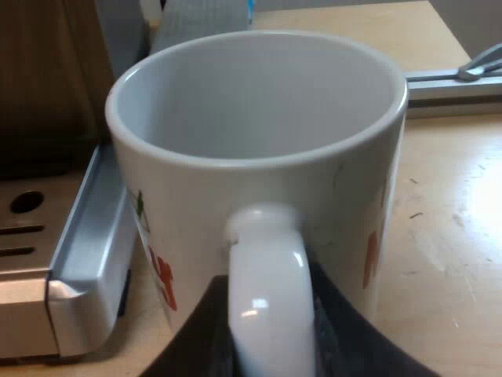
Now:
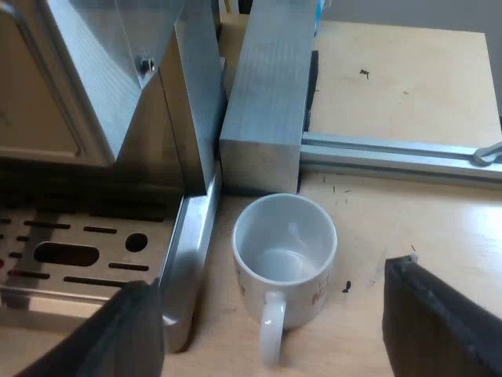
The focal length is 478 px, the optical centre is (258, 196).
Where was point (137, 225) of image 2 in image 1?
[28, 183]
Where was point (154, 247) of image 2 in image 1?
[54, 204]
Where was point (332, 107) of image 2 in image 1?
hidden
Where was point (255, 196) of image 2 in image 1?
hidden
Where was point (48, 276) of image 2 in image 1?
out of view
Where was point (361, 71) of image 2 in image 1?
hidden
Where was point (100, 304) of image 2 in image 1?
out of view
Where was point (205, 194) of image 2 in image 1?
hidden
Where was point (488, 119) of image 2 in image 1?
[459, 59]
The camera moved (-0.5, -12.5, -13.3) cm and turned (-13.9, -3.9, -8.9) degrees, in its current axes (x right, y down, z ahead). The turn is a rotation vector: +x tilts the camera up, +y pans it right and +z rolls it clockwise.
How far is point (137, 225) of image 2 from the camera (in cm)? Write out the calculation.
In image 1: (28, 183)
Lens distortion: small
Without the rotation = (28, 183) rotated by (13.9, 3.9, 8.9) degrees = (71, 32)
Parallax in y = 32 − 225 = -193 px
Pixels from centre = 32 − 196 = -164 px
Depth = (focal length × move down − pixels from centre × move ahead) / parallax = (478 × (-12.5) − (-164) × (-13.3)) / (-193) = (-5975 − 2181.2) / (-193) = -8156.2 / (-193) = 42.3 cm
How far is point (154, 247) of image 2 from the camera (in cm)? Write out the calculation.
In image 1: (54, 204)
Lens distortion: small
Without the rotation = (54, 204) rotated by (13.9, 3.9, 8.9) degrees = (96, 58)
Parallax in y = 58 − 247 = -189 px
Pixels from centre = 58 − 196 = -138 px
Depth = (focal length × move down − pixels from centre × move ahead) / parallax = (478 × (-12.5) − (-138) × (-13.3)) / (-189) = (-5975 − 1835.4) / (-189) = -7810.4 / (-189) = 41.3 cm
